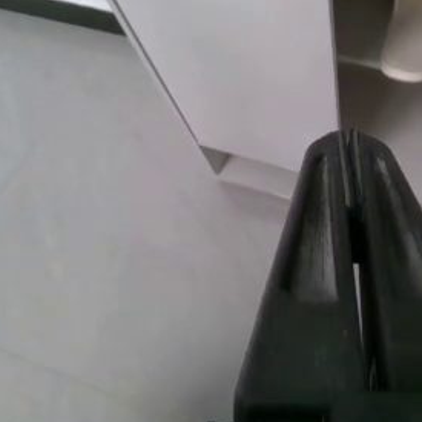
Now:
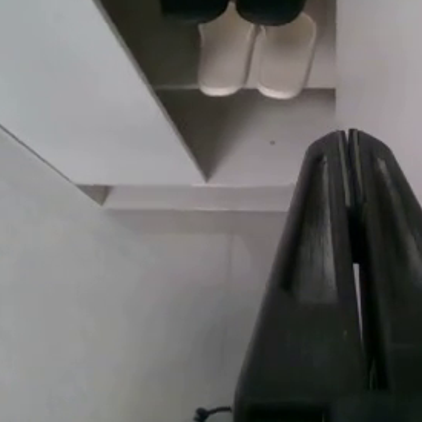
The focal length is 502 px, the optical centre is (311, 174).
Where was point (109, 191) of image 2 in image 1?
[229, 160]
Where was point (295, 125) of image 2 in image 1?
out of view
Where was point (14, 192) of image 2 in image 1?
[135, 139]
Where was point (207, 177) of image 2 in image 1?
hidden
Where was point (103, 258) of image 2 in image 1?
[207, 232]
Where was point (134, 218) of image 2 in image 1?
[249, 198]
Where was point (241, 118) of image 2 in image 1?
[399, 116]
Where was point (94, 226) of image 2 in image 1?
[206, 195]
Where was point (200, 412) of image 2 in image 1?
out of view
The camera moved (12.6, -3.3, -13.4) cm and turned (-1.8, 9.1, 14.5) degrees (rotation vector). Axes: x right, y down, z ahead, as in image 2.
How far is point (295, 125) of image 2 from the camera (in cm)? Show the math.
Match in image 1: out of view, so can't triangulate
Depth by eye ≈ 103.8 cm
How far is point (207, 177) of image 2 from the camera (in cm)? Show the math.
Match in image 1: hidden, so can't triangulate
Depth by eye ≈ 99.9 cm
